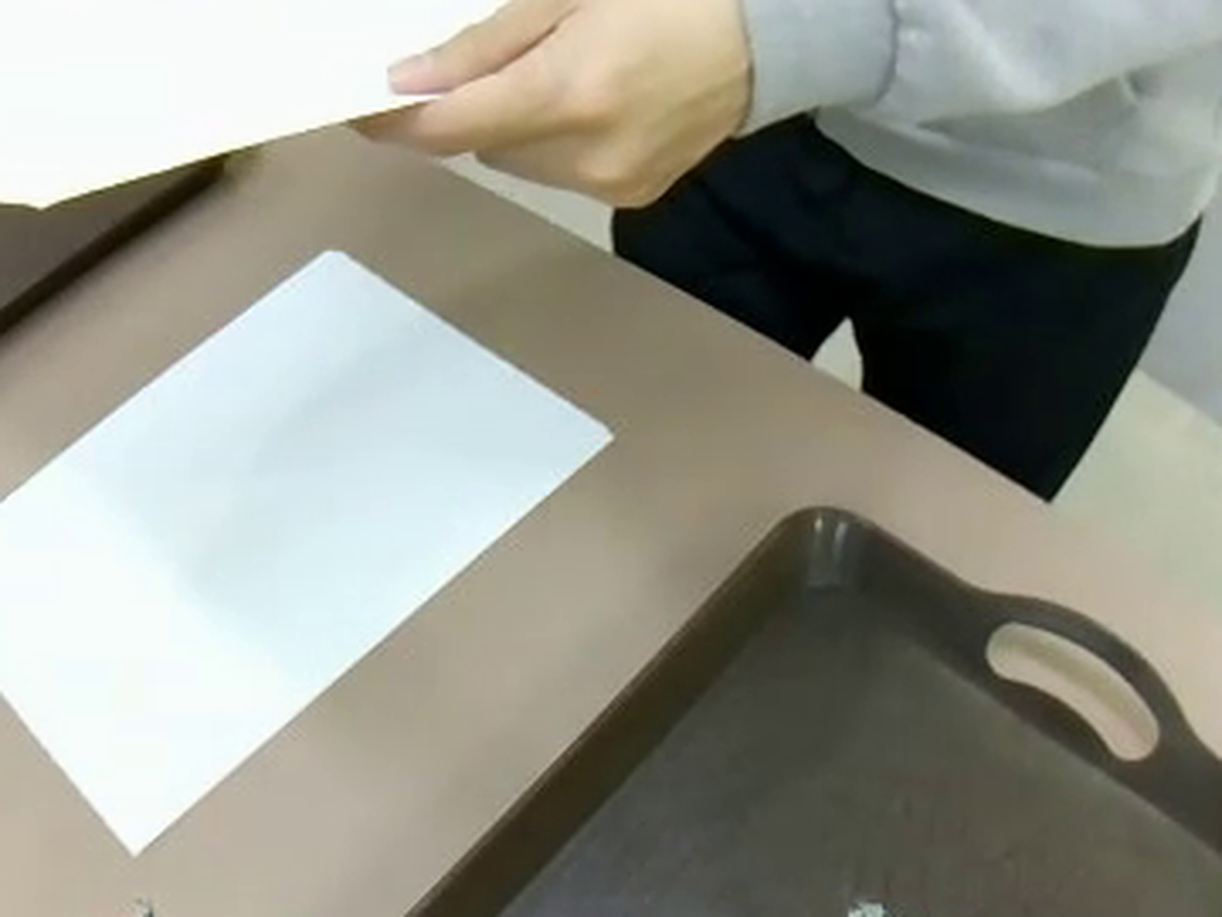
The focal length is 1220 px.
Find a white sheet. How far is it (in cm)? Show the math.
Pixel: (168, 592)
Edge pixels: (21, 718), (467, 336)
Size in pixels = √((467 − 21)² + (718 − 336)²) = 587 px
Physical size ≈ 29.7 cm
Depth = focal length × physical size / size in pixels = 1220 × 29.7 / 587 = 61.7 cm
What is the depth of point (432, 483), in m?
0.586
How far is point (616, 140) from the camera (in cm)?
37.4
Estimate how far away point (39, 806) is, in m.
0.510
